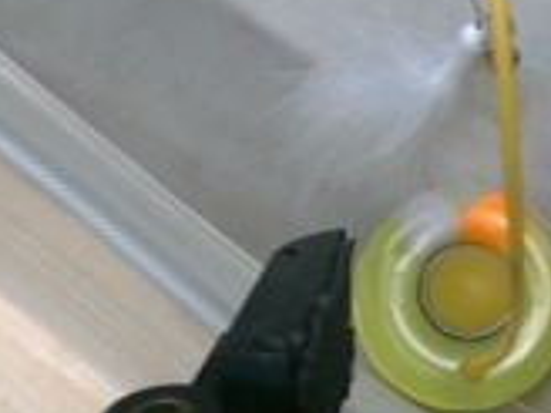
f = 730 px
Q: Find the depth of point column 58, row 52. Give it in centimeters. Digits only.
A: 37.5
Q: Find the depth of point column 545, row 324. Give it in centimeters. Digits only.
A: 25.2
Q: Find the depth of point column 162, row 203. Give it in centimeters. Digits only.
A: 34.9
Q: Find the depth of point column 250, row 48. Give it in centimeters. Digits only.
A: 35.7
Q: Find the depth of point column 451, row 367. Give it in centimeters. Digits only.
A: 25.9
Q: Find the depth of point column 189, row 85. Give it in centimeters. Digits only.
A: 35.9
